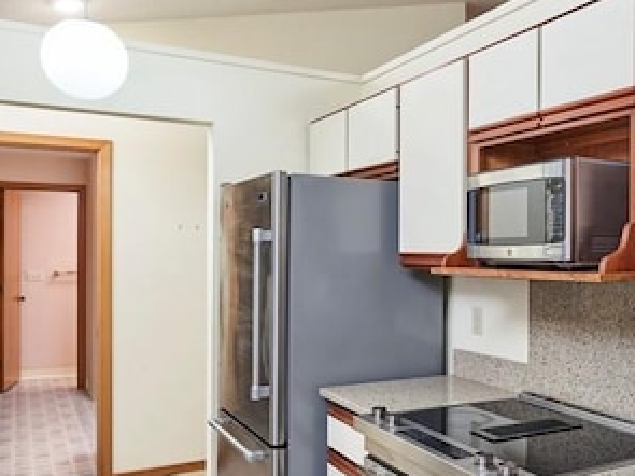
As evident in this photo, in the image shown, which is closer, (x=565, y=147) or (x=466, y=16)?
(x=565, y=147)

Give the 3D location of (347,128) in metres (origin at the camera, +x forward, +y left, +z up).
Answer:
(3.19, -0.15, 0.51)

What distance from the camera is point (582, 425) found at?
203cm

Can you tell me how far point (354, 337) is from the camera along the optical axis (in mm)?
2751

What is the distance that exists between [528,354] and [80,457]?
3.54 meters

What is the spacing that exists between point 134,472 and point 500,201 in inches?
128

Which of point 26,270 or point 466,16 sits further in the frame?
point 26,270

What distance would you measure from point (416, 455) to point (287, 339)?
88 cm

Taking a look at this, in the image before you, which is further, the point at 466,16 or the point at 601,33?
the point at 466,16

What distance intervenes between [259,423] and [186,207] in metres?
2.09

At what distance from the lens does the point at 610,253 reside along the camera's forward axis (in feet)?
5.84

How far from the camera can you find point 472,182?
86.3 inches

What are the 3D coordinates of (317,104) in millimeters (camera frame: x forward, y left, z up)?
(3620, -18, 695)

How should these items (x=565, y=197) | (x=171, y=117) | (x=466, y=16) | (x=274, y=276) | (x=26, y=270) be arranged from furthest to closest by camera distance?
(x=26, y=270) → (x=466, y=16) → (x=171, y=117) → (x=274, y=276) → (x=565, y=197)

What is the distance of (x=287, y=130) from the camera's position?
11.7 feet

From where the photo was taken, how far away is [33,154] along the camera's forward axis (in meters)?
6.93

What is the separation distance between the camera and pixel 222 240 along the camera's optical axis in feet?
10.7

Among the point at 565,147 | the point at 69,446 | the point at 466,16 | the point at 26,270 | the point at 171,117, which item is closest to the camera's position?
the point at 565,147

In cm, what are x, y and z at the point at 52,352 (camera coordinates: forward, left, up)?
(782, 275, -122)

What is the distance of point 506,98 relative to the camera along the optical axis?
2.11 m

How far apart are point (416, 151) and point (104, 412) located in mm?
2769

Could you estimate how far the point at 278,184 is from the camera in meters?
2.63

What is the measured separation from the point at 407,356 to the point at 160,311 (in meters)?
2.14
